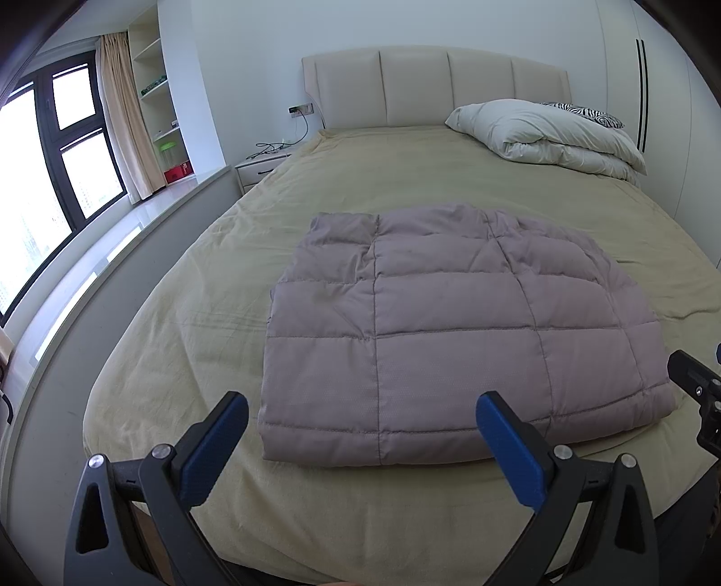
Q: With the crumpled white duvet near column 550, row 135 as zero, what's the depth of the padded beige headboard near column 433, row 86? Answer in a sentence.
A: Along the optical axis, the padded beige headboard near column 433, row 86 lies beyond the crumpled white duvet near column 550, row 135 by 52.3 cm.
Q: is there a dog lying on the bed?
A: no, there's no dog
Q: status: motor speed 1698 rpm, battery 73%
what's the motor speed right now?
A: 1698 rpm
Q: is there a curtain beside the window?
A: yes, there is
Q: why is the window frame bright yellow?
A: it's not yellow, it's black
